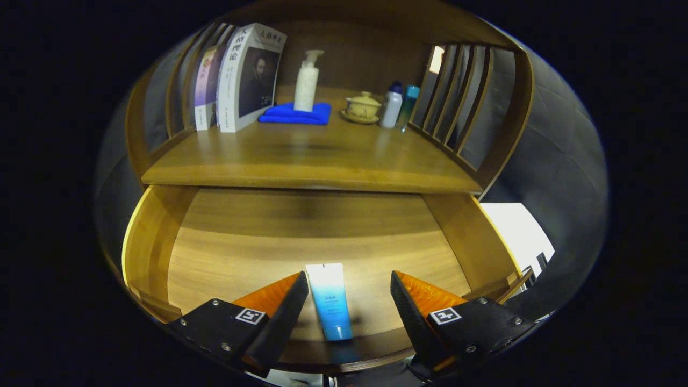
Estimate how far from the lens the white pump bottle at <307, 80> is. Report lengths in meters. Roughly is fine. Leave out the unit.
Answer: 0.27
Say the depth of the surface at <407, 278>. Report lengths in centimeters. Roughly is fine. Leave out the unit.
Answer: 12
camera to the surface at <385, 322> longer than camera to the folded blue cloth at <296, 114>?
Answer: No
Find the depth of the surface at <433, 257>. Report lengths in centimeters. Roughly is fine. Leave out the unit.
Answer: 26
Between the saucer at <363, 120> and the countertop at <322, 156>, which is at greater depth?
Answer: saucer
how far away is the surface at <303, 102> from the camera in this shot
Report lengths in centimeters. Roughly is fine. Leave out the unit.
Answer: 31
